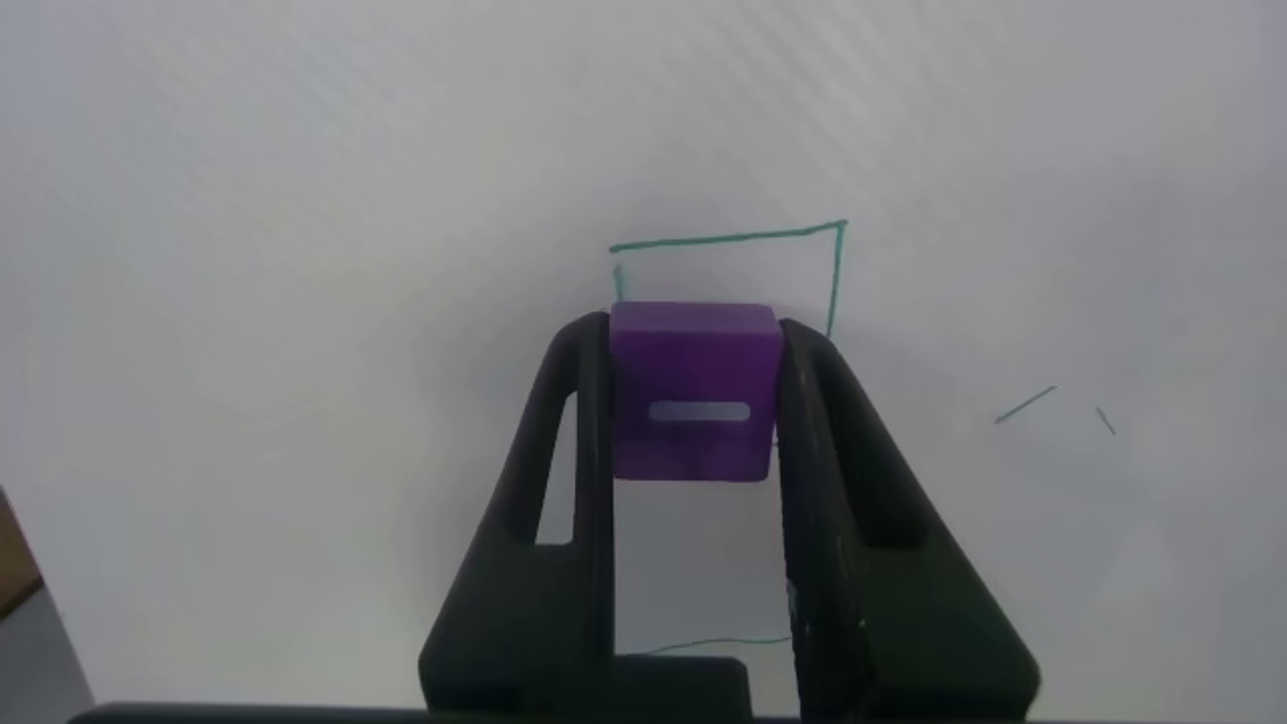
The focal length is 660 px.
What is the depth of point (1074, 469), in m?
0.15
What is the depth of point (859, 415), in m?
0.10
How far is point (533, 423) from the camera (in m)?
0.10
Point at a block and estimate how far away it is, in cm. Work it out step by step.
Position in the image: (692, 389)
Edge pixels: (696, 302), (696, 479)
Apparent span = 479 − 302 = 177 px
Real span ≈ 3.3 cm
Depth = focal length × real span / apparent span = 660 × 3.3 / 177 = 12.3 cm
